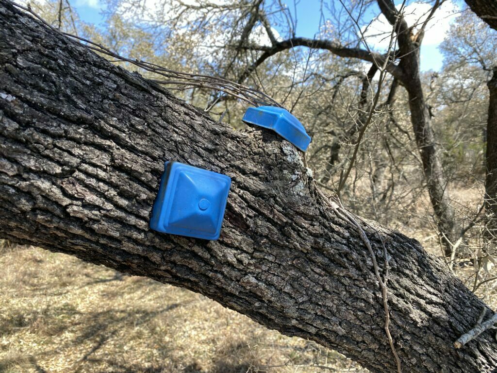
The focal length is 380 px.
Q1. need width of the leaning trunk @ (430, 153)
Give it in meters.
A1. about 0.21 m

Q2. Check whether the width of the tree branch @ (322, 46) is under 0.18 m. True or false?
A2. true

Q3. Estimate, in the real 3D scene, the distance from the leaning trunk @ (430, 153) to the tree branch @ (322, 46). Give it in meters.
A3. about 1.87 m

